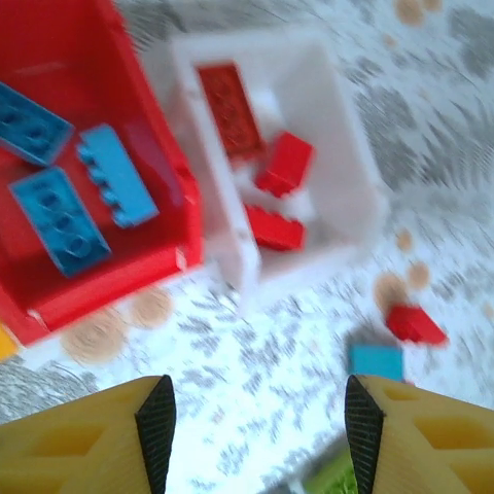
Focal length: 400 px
If the lime green lego seen at [337, 479] drifted to the right in the image and the light blue lego seen at [21, 126] didn't move, would the two get closer horizontally? Format: JSON
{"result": "no"}
Suppose you stand behind the camera facing the same way. Which shoulder, left or right, is the red container seen at [62, 51] farther from? Format: JSON
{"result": "right"}
Scanning this photo from top to bottom, which of the lime green lego seen at [337, 479] or the light blue lego seen at [21, 126] do you reach last? Format: JSON
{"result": "the lime green lego"}
